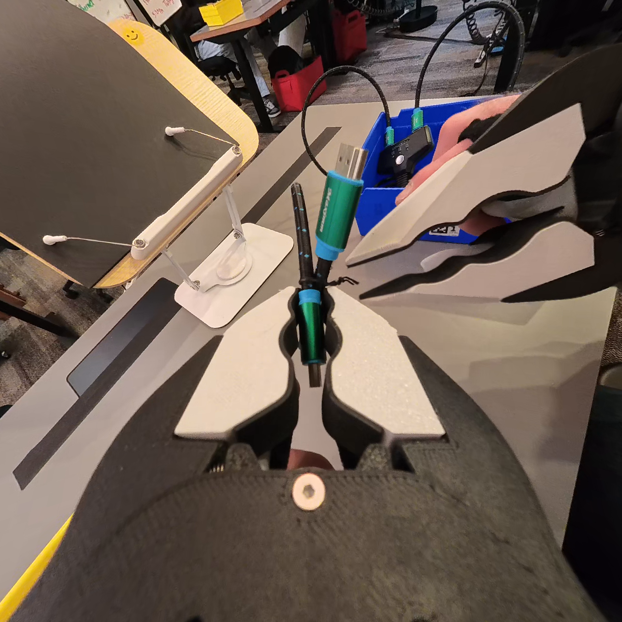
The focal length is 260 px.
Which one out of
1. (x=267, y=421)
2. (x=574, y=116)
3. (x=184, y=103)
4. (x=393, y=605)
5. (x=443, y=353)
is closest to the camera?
(x=393, y=605)

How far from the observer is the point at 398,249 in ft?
0.376

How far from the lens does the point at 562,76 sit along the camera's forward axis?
0.094 metres

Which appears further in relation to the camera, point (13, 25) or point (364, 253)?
point (13, 25)

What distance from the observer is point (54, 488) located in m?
0.377

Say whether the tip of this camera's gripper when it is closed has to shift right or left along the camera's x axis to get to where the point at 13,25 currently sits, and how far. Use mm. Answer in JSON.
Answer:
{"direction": "left", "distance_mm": 377}

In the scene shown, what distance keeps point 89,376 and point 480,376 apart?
62.2cm

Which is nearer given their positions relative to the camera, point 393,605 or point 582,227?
point 393,605

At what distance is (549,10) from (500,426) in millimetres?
2956

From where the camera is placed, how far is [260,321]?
0.329 feet

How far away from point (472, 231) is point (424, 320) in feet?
0.662

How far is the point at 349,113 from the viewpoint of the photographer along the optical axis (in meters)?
0.714

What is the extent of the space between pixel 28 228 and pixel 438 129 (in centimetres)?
59.5

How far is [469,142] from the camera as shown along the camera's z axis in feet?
0.408

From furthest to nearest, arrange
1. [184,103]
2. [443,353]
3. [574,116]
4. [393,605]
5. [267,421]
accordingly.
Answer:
[184,103], [443,353], [574,116], [267,421], [393,605]

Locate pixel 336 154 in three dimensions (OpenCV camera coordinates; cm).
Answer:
(6.0, -37.7, 62.7)

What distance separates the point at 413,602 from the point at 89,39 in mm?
586

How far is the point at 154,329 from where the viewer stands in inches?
19.30

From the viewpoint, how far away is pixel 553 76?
0.094m

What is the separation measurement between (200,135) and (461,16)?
15.70 inches

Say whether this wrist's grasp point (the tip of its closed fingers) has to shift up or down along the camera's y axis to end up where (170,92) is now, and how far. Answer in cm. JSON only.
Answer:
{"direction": "up", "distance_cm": 29.6}

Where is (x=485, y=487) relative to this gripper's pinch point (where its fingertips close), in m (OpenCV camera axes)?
(0.035, 0.046, -0.090)

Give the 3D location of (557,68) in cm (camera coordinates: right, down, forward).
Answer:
(160.9, -158.8, 170.7)

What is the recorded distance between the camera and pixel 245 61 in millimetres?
1993

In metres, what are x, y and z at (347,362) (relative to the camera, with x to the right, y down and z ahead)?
(0.012, 0.016, 0.082)

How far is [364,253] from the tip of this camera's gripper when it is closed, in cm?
3.7

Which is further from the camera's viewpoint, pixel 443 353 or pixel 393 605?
pixel 443 353
